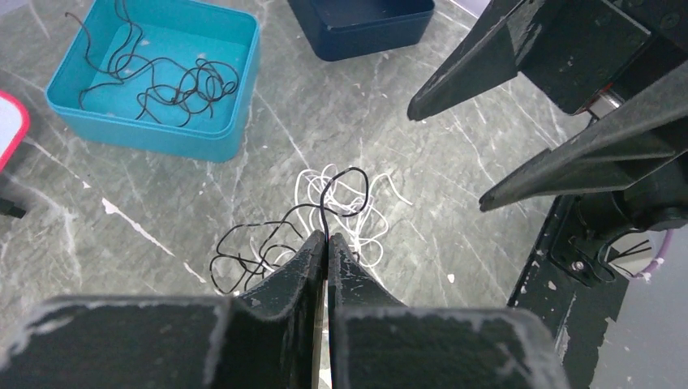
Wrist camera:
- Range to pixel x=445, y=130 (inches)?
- ~19.6 inches
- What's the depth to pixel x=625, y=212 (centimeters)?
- ~41.0 centimeters
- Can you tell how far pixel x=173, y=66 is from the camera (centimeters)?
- ~44.6 centimeters
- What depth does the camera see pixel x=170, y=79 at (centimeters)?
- ~43.8 centimeters
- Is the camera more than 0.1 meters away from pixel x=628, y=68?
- yes
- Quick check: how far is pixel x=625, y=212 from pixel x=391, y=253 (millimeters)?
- ~282 millimeters
